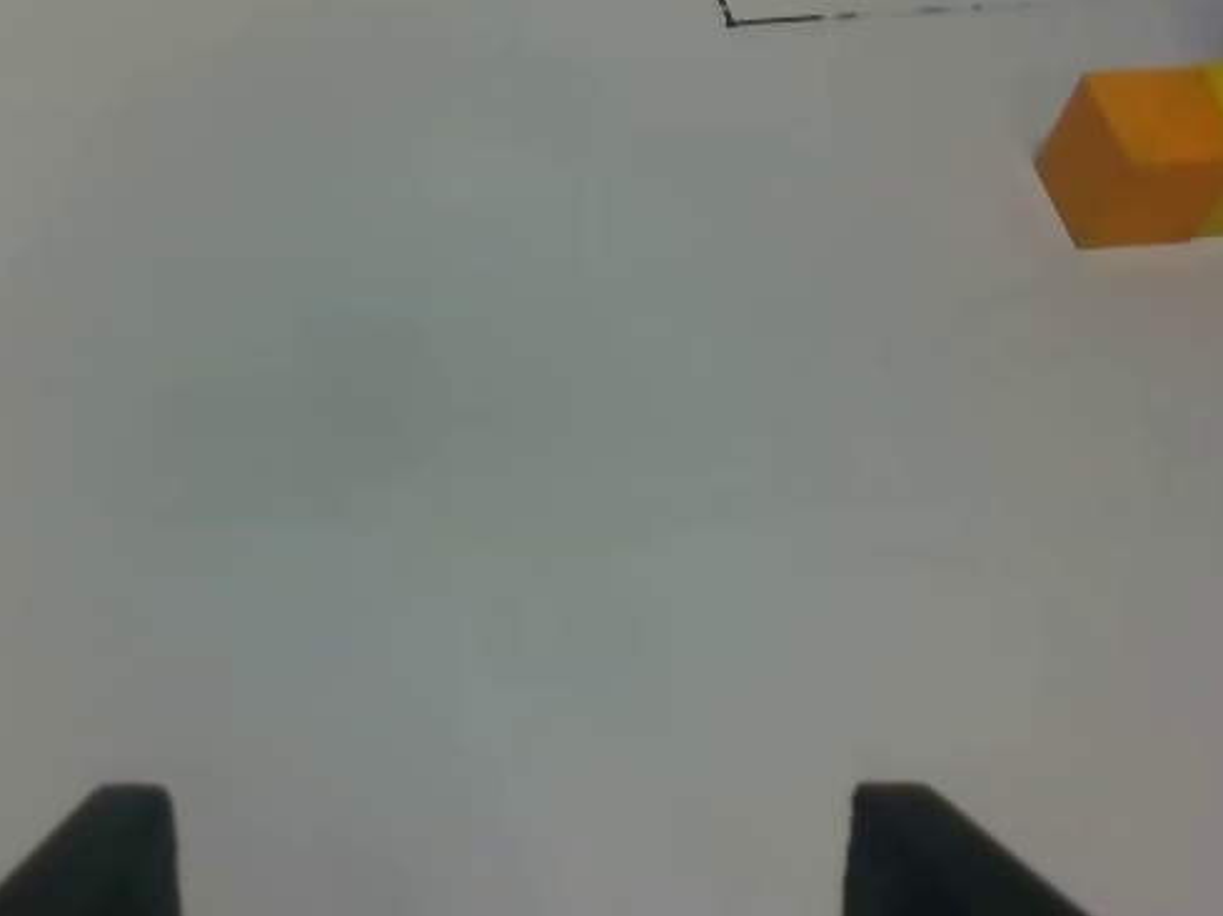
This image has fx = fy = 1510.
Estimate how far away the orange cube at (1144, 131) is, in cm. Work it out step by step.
True span: about 5.2 cm
Edges: (1144, 71), (1144, 243)
Span in the image = 243 - 71 = 172 px
Depth = focal length * true span / span in the image = 1510 * 5.2 / 172 = 45.7 cm
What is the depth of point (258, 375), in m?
0.434
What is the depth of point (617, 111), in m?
0.504
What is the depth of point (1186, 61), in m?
0.532
